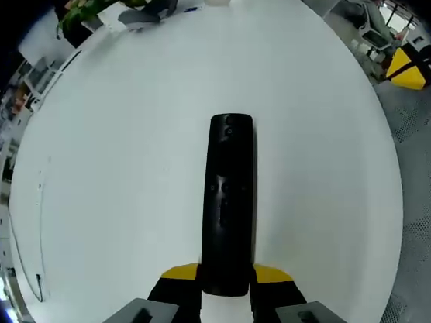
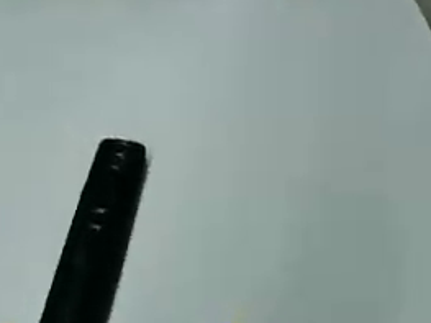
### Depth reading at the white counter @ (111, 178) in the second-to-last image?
157 millimeters.

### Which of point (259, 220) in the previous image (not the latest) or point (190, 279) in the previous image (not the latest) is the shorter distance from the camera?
Point (190, 279) in the previous image (not the latest).

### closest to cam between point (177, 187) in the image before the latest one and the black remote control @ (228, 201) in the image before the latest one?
The black remote control @ (228, 201) in the image before the latest one.

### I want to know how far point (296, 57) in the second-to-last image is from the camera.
186 millimeters.

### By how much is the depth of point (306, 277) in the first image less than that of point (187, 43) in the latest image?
247 millimeters.

